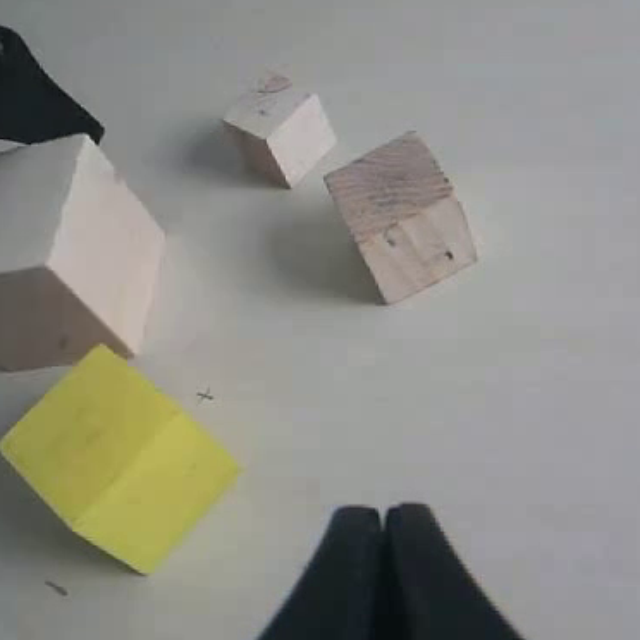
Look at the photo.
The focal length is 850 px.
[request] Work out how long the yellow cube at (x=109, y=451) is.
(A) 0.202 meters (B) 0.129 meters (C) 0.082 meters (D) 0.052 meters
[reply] C
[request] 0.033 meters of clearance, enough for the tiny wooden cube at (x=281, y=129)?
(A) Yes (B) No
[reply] B
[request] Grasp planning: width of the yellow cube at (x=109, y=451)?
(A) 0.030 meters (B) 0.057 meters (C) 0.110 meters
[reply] B
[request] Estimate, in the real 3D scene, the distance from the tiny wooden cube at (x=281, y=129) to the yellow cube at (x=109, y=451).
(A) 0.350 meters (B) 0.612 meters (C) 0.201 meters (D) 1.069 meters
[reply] C
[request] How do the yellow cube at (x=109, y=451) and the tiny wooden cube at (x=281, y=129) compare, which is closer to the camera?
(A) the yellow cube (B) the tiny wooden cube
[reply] A
